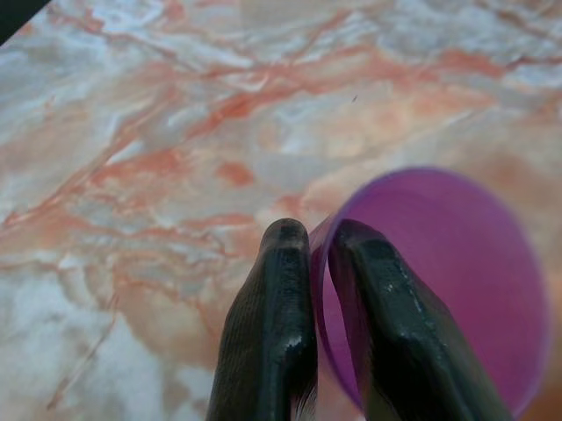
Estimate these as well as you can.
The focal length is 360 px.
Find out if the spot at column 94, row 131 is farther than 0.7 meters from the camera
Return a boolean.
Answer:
false
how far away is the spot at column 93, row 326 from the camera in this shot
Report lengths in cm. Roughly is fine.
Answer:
about 18 centimeters
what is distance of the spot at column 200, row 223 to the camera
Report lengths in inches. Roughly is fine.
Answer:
about 9 inches
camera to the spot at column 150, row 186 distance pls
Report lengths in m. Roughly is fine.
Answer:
about 0.24 meters
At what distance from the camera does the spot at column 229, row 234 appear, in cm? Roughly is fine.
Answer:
about 22 centimeters
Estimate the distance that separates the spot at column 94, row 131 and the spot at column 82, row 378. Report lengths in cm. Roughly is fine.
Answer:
about 19 centimeters
